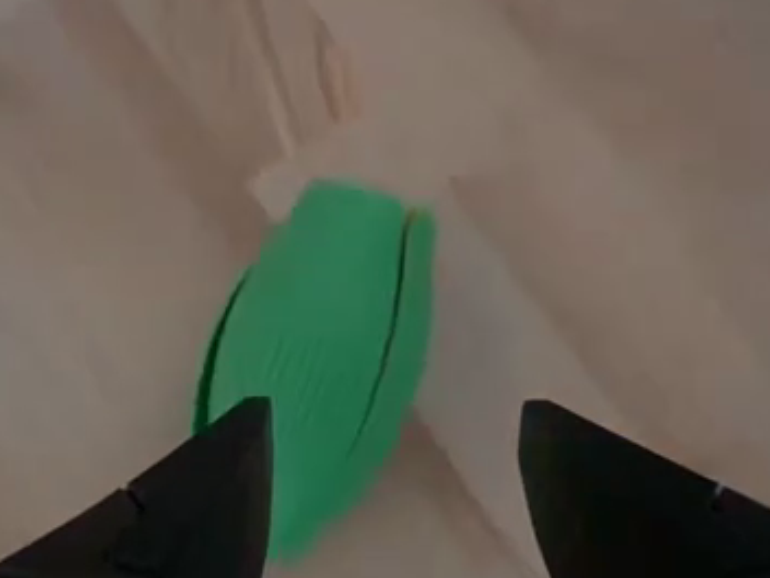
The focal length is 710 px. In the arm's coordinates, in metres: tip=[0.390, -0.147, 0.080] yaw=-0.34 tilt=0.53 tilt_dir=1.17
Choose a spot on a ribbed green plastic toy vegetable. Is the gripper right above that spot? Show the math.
Ribbed green plastic toy vegetable: pixel (320, 353)
Where the gripper would land: (375, 442)
Offset right in the picture ≈ -0.012 m
Offset up in the picture ≈ 0.020 m
Picture right, in the arm's axes = (cos(yaw), sin(yaw)) = (cos(-0.34), sin(-0.34)) = (0.943, -0.333)
Picture up, in the arm's axes = (-sin(yaw), cos(yaw)) = (0.333, 0.943)
Move = offset right × picture right + offset up × picture up = -0.012 × (0.943, -0.333) + 0.020 × (0.333, 0.943) = (-0.005, 0.023) m
Target = tip + move = (0.390, -0.147) + (-0.005, 0.023) = (0.385, -0.124) m
Distance to move = √((-0.005)² + 0.023²) = 0.024 m
Lined up (within 0.02 m)? 0.024 ≥ 0.02, so no
